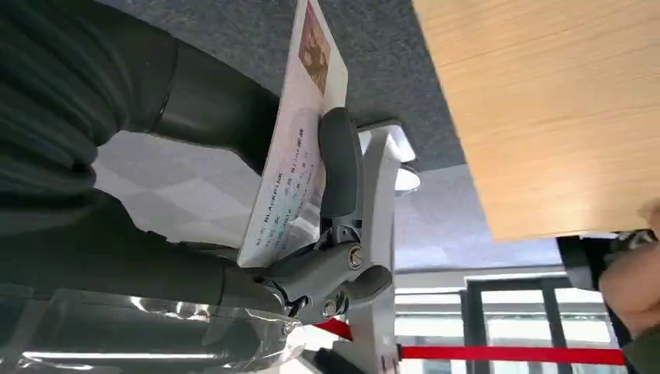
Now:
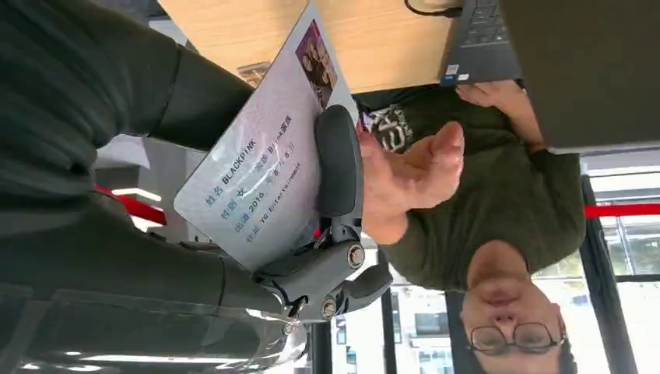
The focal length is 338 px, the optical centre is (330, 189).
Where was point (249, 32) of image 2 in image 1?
[555, 179]
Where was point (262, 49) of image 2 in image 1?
[560, 193]
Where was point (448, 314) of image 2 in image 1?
out of view
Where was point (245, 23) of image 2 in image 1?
[557, 172]
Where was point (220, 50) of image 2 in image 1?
[506, 196]
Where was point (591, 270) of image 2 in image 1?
out of view
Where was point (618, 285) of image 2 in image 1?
out of view
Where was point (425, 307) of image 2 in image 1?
out of view
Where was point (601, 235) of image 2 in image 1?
out of view
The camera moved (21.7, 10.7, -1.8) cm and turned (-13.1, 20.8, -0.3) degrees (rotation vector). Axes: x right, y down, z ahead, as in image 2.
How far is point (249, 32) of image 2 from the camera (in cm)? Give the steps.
Match in image 1: (555, 179)
Lens distortion: small
Without the rotation = (555, 179) rotated by (13.1, -20.8, 0.3) degrees = (411, 107)
Parallax in x = 411 - 249 = 162 px
Pixels from centre = 411 - 330 = 81 px
Depth = (focal length × move right - pixels from centre × move ahead) / parallax = (338 × 21.7 - 81 × (-1.8)) / 162 = (7334.6 - (-145.8)) / 162 = 7480.4 / 162 = 46.2 cm
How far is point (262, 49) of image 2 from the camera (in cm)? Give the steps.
Match in image 1: (560, 193)
Lens distortion: small
Without the rotation = (560, 193) rotated by (13.1, -20.8, 0.3) degrees = (413, 120)
Parallax in x = 413 - 262 = 151 px
Pixels from centre = 413 - 330 = 83 px
Depth = (focal length × move right - pixels from centre × move ahead) / parallax = (338 × 21.7 - 83 × (-1.8)) / 151 = (7334.6 - (-149.4)) / 151 = 7484 / 151 = 49.6 cm
